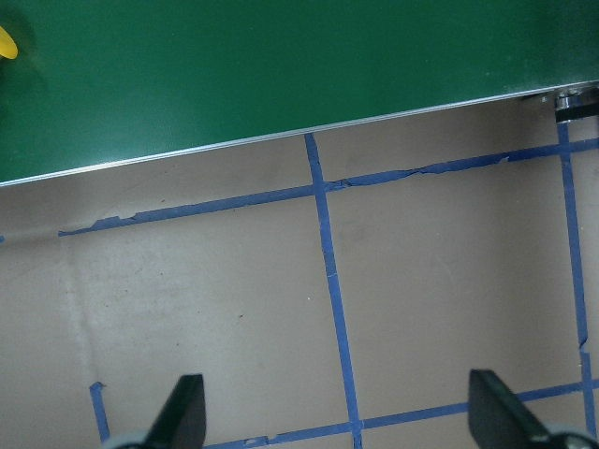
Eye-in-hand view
[request] 27 centimetres forward along the gripper axis — would that still leave it short of the yellow cap?
[reply] No
[request] Q: in the tool frame, how should the end effector translate to align with the yellow cap, in cm?
[reply] Left 23.2 centimetres, up 16.9 centimetres
